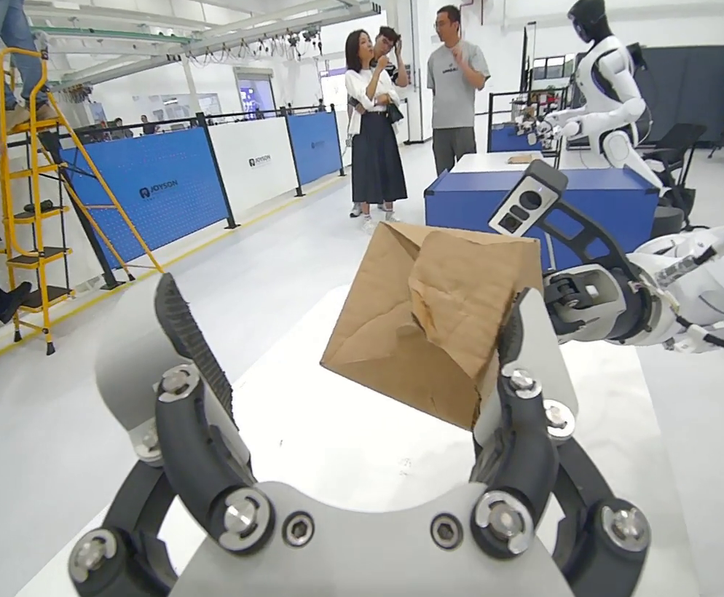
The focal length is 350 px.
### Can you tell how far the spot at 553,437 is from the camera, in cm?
I'd estimate 8.1 cm.

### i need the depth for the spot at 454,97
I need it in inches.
I'd say 102.2 in.

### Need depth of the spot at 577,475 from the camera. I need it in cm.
Its depth is about 7.9 cm.

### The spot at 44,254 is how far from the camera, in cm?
Approximately 196.6 cm.

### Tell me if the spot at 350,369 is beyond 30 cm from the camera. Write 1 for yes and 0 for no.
0

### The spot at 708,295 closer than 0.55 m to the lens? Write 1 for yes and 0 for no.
1

